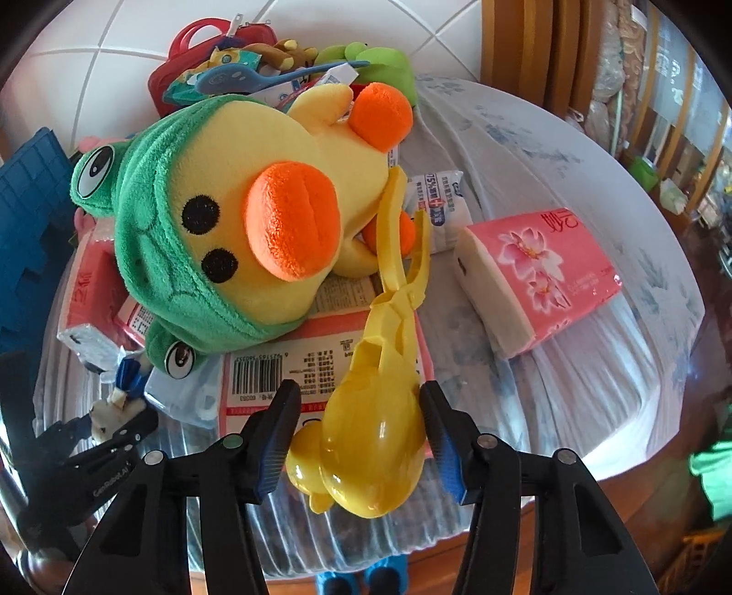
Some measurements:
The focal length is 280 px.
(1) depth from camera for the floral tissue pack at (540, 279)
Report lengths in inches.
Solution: Somewhere near 5.9 in.
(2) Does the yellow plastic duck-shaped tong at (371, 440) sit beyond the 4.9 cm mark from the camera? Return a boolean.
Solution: true
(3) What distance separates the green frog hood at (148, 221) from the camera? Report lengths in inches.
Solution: Roughly 2.8 in.
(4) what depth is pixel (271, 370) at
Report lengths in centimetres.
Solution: Its depth is about 14.1 cm.
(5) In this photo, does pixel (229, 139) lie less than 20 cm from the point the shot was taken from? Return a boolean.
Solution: true
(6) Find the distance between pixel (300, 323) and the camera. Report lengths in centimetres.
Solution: 15.0 cm or so.
